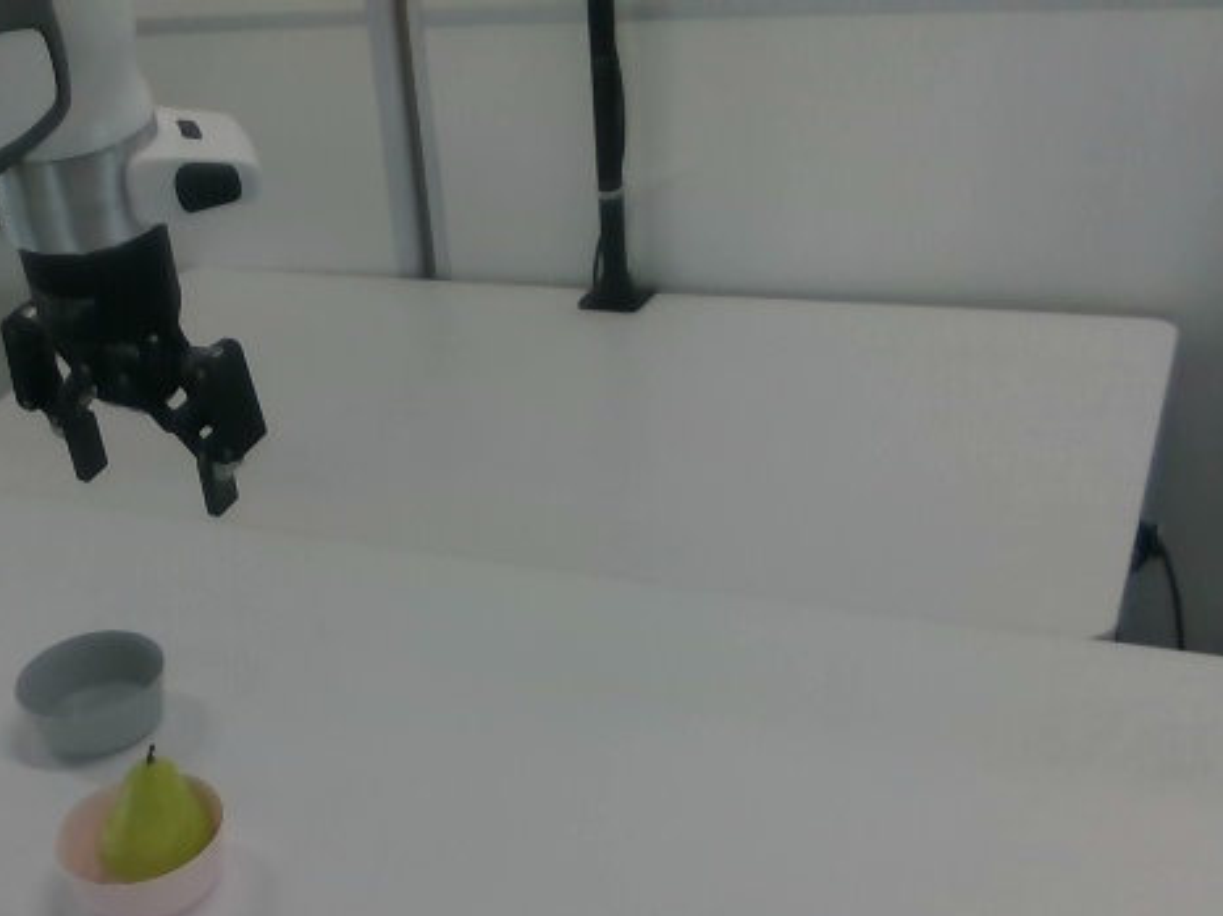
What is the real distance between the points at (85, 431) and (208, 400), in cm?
11.8
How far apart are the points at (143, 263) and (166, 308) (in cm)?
3.0
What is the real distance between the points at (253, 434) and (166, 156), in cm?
15.4
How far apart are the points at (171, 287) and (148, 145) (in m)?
0.080
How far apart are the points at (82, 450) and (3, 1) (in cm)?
29.4
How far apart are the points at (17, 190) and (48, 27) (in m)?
0.088
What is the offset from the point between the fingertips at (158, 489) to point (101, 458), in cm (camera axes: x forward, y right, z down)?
1.8, -3.6, -2.0
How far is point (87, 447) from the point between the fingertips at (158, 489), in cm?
4.9
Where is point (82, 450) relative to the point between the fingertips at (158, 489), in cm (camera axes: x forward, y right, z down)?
0.2, -4.4, -2.3
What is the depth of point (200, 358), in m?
0.811
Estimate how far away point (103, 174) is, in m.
0.746
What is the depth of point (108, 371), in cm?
84.7
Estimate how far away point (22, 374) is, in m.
0.884
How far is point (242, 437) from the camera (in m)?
0.842
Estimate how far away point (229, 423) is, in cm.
82.7
